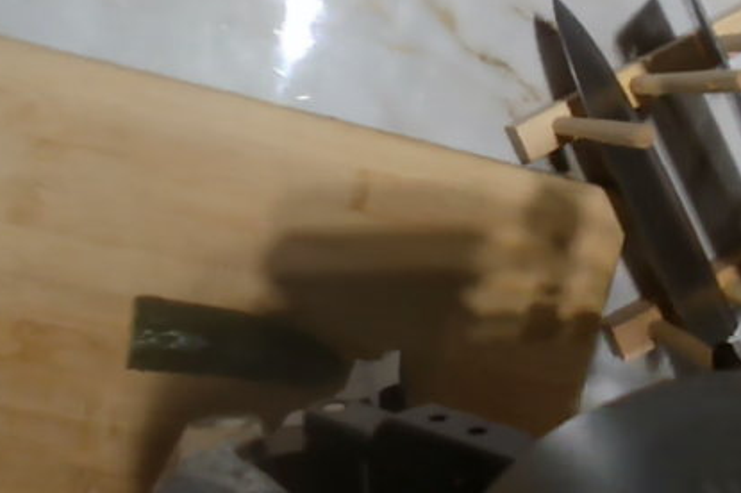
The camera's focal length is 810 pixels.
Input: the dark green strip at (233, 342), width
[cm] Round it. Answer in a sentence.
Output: In reality, the dark green strip at (233, 342) is 3cm wide.
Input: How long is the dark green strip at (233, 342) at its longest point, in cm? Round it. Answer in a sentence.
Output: End to end, the dark green strip at (233, 342) spans about 9cm.
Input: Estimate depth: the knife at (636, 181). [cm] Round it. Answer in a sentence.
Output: Seen from the camera, the knife at (636, 181) lies at a depth of 38cm.
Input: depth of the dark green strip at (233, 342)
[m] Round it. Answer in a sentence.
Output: The distance from the camera to the dark green strip at (233, 342) is 0.35m.
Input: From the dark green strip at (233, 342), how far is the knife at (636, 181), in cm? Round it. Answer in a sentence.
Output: The dark green strip at (233, 342) and the knife at (636, 181) sit about 20cm from each other.
